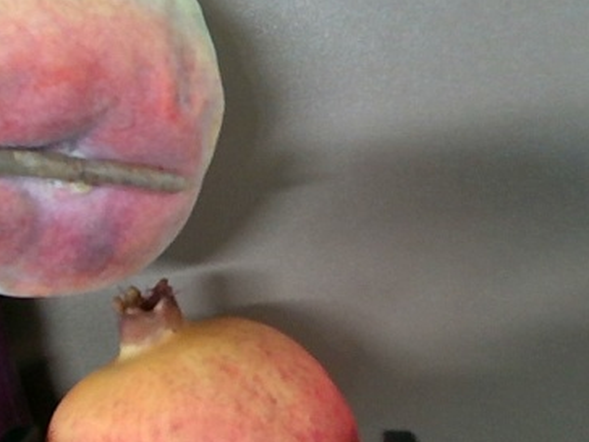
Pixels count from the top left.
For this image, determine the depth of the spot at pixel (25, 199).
113 mm
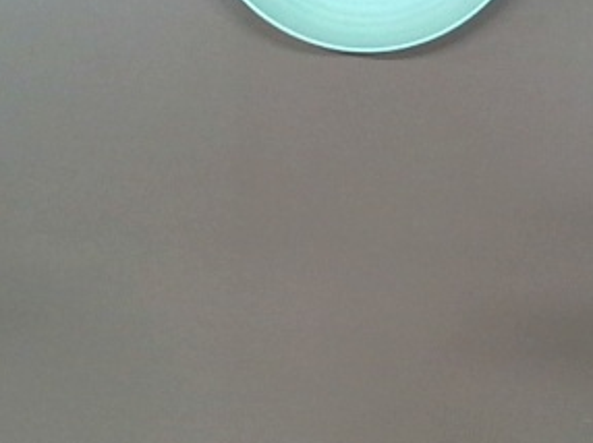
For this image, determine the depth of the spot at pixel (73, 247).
605 mm
